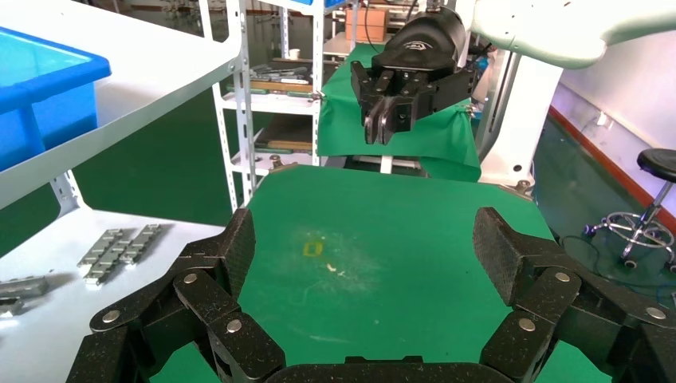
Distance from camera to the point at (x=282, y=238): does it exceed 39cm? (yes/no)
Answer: yes
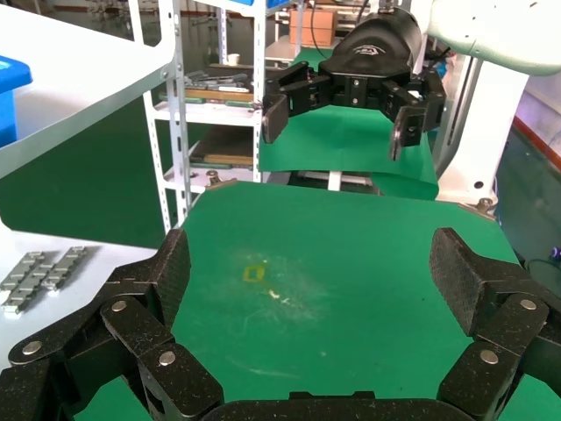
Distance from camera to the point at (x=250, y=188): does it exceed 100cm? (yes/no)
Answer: no
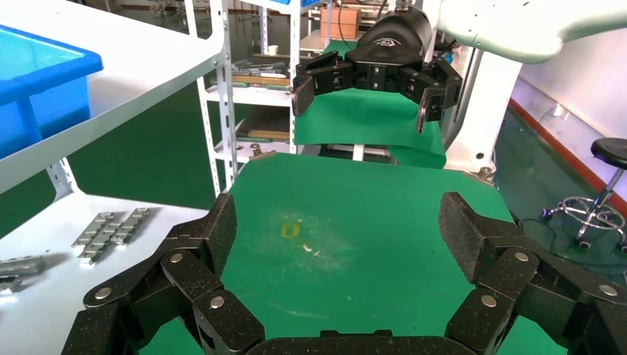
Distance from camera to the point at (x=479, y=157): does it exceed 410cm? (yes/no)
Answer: no
